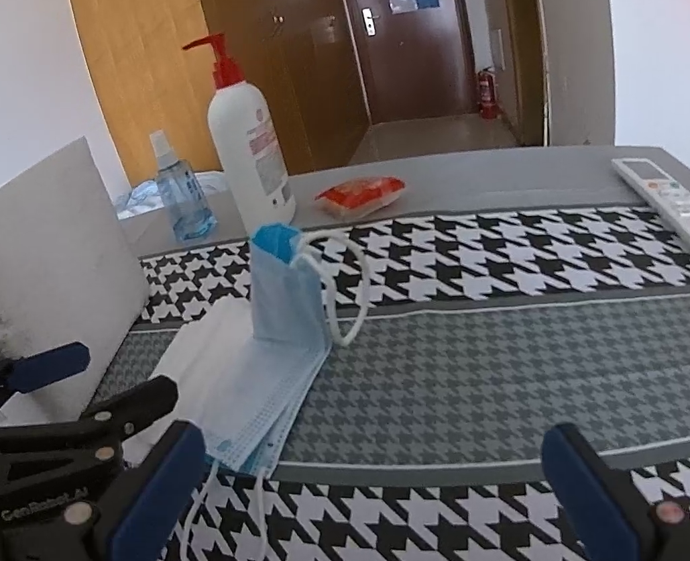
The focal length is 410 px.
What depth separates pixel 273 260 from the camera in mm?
177

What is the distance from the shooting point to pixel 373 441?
18.1 cm

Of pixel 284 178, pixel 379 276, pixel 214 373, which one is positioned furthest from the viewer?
pixel 284 178

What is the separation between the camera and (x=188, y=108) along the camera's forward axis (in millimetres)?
1353

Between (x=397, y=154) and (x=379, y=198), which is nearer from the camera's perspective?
(x=379, y=198)

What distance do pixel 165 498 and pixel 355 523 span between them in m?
0.097

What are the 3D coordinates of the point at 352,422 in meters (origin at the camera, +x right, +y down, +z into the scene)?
(0.003, 0.069, 0.193)

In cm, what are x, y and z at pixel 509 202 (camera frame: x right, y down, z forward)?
(14.4, -7.1, 34.0)

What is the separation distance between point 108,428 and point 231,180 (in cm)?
26.5

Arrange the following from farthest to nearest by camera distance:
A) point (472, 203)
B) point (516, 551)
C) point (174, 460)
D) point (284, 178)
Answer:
1. point (284, 178)
2. point (472, 203)
3. point (516, 551)
4. point (174, 460)

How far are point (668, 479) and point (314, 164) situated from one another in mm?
2192

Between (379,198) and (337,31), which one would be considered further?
(337,31)

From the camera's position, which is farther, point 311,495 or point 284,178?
point 284,178

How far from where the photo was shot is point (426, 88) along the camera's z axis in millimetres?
3399

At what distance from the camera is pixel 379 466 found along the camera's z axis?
0.554 ft

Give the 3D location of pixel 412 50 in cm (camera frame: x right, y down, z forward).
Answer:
(56.6, -205.5, 321.9)

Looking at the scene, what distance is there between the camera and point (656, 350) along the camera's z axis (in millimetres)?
173

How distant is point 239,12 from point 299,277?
167.2cm

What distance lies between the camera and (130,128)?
4.688 ft

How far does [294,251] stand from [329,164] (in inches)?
92.38

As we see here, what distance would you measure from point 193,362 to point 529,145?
9.126ft

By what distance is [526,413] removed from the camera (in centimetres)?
17.1

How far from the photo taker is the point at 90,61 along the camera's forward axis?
1.256 metres
